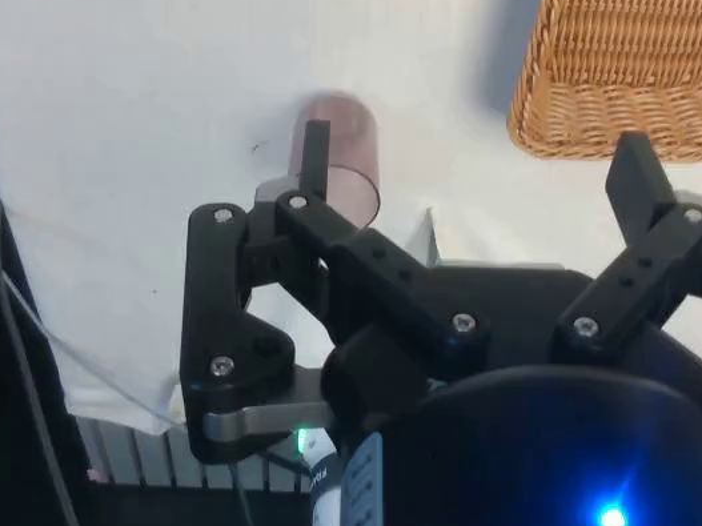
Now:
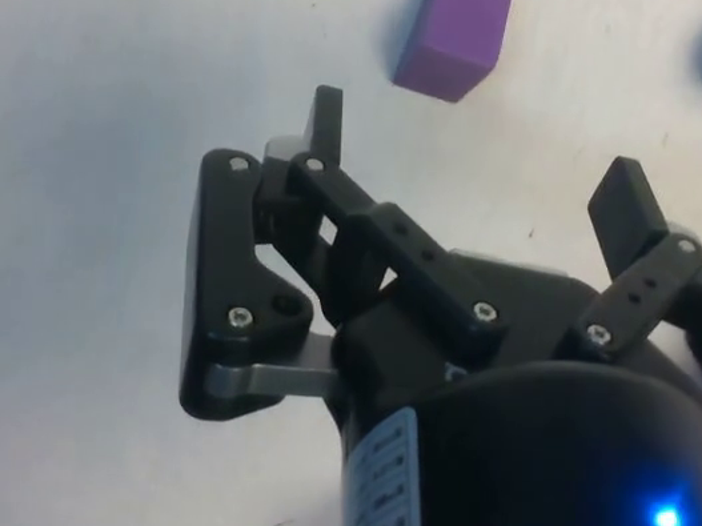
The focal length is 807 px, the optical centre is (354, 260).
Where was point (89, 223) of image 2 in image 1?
out of view
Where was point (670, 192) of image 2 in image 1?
out of view
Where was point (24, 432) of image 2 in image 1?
[54, 86]
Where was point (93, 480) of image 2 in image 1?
[113, 123]
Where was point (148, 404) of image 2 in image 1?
[128, 47]
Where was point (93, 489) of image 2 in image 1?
[116, 132]
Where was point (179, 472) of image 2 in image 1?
[169, 107]
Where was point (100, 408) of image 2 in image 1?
[97, 56]
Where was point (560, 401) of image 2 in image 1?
on the gripper
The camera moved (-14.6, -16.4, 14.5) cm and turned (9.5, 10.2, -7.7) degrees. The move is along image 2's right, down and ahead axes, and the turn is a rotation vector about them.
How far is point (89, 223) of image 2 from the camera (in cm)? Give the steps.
In image 1: out of view, so can't triangulate
Estimated depth ≈ 36.9 cm
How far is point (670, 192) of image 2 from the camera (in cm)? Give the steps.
In image 1: out of view, so can't triangulate
Estimated depth ≈ 36.4 cm
